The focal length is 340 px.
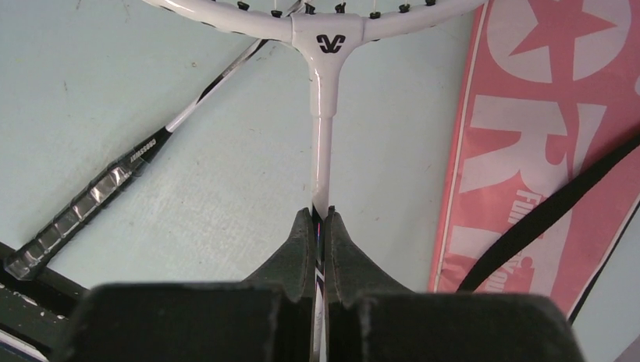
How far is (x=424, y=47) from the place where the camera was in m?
0.287

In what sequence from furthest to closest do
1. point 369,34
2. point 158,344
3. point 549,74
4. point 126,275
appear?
1. point 126,275
2. point 549,74
3. point 369,34
4. point 158,344

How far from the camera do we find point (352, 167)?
1.017 ft

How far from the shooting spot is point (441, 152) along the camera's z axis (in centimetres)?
30.6

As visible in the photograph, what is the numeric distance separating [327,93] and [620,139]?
0.298 metres

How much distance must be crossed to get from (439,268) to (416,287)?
0.038 metres

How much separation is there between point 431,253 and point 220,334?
1.064 ft

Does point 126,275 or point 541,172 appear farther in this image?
point 126,275

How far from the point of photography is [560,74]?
266mm

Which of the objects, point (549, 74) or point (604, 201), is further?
point (604, 201)

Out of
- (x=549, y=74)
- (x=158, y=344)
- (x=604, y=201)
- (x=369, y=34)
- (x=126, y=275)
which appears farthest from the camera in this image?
(x=126, y=275)

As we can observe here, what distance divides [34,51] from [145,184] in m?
0.144

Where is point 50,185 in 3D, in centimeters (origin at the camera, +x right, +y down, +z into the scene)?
(-25.3, 0.4, 31.6)

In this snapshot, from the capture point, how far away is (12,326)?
1.137 ft

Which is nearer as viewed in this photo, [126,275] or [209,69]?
[209,69]

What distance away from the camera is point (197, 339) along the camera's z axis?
0.030 meters

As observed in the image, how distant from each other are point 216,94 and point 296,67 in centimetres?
7.4

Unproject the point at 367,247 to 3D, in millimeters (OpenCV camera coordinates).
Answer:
(46, 65, 327)

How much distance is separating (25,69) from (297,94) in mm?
238

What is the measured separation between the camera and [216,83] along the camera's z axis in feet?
0.946

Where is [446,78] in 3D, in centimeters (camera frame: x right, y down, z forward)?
(11.1, -9.0, 29.2)

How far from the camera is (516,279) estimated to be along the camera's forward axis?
29.0 cm

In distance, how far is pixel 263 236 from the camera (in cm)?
32.6
